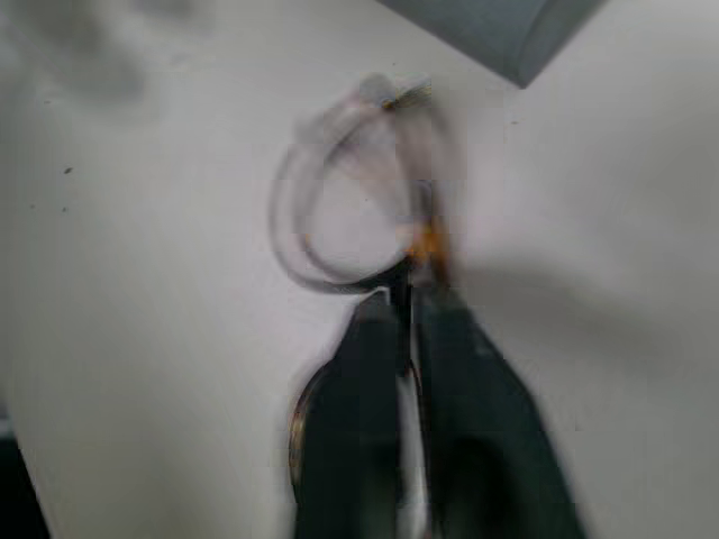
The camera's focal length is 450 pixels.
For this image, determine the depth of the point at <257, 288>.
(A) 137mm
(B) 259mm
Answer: A
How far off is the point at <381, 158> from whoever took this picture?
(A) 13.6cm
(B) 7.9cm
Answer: A
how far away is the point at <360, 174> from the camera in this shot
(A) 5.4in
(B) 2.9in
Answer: A
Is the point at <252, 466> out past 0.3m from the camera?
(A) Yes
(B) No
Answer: B
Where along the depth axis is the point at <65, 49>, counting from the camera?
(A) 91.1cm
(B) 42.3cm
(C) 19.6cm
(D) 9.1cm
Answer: C
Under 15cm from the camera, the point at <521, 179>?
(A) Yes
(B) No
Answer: A
